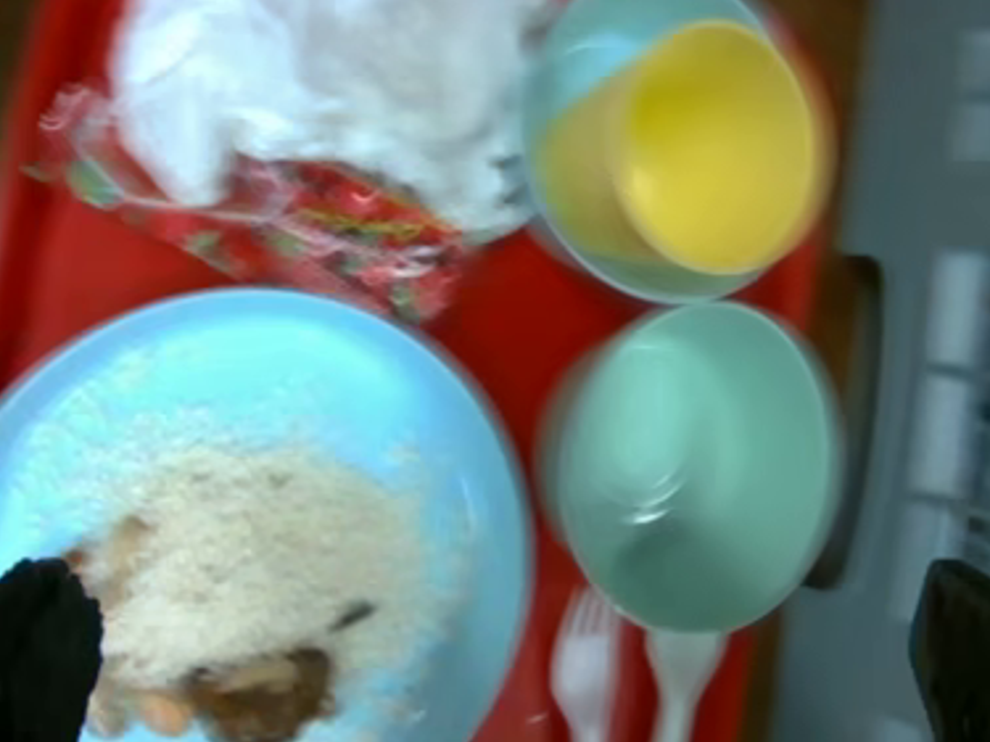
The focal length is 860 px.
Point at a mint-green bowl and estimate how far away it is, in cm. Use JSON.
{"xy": [690, 447], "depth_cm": 35.5}
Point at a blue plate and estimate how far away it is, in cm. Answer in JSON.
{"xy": [254, 365], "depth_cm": 27.8}
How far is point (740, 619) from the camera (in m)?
0.31
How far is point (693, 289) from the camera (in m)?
0.30
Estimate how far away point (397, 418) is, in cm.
29.6
